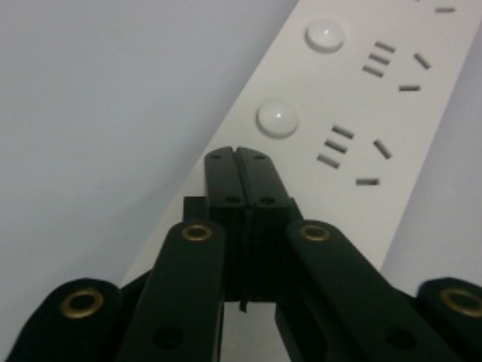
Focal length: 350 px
width (the round white button) (millimeters): 15
depth of the round white button (millimeters): 124
